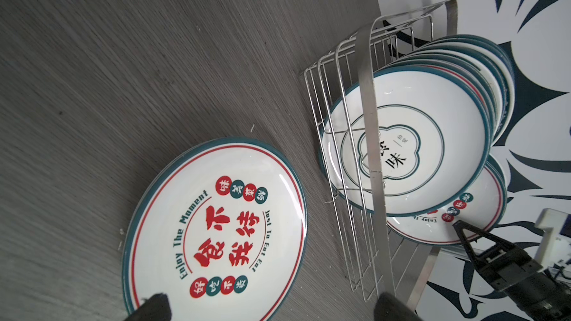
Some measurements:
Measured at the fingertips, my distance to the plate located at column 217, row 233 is 12.7 cm.
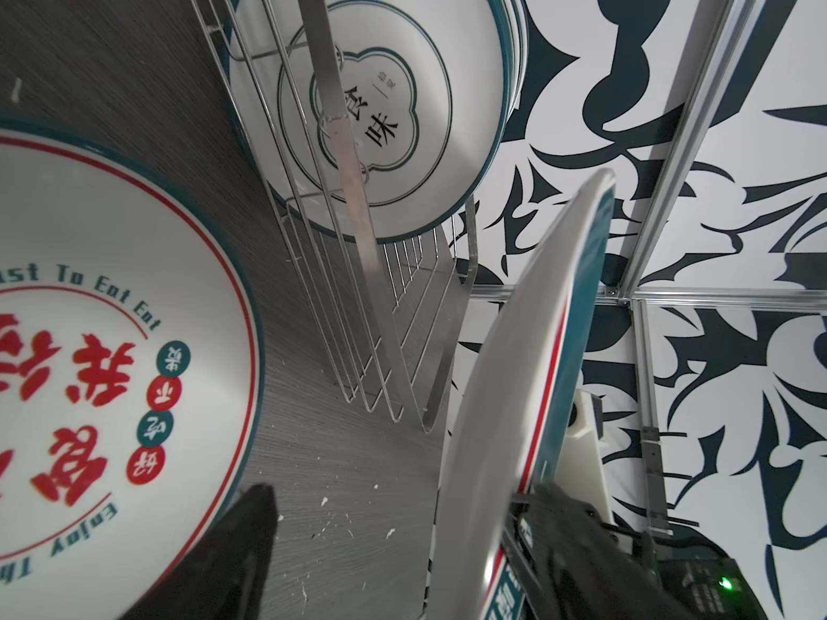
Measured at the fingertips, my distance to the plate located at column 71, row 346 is 15.2 cm.
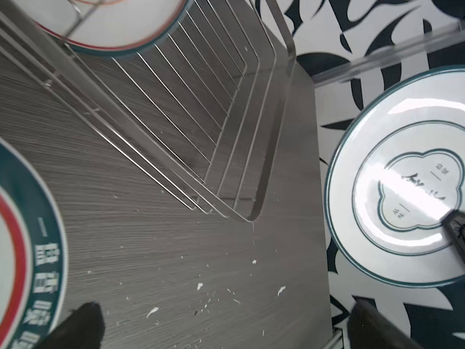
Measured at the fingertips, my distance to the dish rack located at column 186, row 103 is 31.7 cm.
